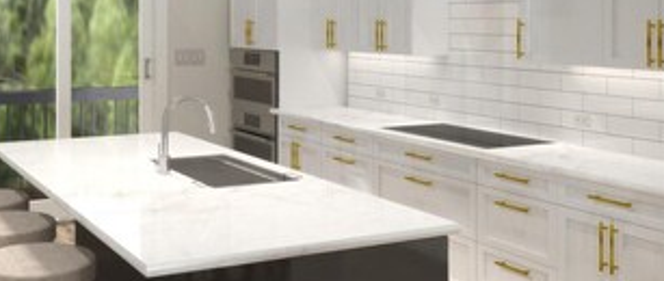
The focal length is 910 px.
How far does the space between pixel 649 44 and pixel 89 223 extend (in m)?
2.39

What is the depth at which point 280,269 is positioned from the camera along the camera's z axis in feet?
8.34

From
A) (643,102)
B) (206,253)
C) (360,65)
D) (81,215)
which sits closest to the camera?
(206,253)

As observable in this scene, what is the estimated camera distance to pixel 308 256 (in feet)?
8.34

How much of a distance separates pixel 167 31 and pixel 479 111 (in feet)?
8.27

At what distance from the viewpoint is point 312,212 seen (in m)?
2.84

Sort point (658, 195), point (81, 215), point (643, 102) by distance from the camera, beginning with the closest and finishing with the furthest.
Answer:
point (81, 215) < point (658, 195) < point (643, 102)

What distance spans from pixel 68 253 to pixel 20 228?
0.52m

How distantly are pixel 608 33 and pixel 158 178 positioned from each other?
200cm

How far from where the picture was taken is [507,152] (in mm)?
4224

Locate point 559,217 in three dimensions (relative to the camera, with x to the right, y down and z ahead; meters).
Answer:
(0.93, 0.32, 3.95)

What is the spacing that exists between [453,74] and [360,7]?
0.73m

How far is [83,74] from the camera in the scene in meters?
6.28

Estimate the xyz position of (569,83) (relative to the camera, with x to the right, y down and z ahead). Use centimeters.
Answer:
(114, -28, 457)

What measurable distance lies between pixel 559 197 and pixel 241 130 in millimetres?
3062

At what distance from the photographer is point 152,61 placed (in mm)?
6510

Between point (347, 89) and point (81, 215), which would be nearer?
point (81, 215)

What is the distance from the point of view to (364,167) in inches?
202

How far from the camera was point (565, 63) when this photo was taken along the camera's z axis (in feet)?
13.9

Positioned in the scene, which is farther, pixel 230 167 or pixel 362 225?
pixel 230 167

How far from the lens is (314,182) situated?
11.0ft

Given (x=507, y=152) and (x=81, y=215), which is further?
(x=507, y=152)

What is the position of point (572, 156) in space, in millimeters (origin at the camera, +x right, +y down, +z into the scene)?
(1049, 67, 4185)
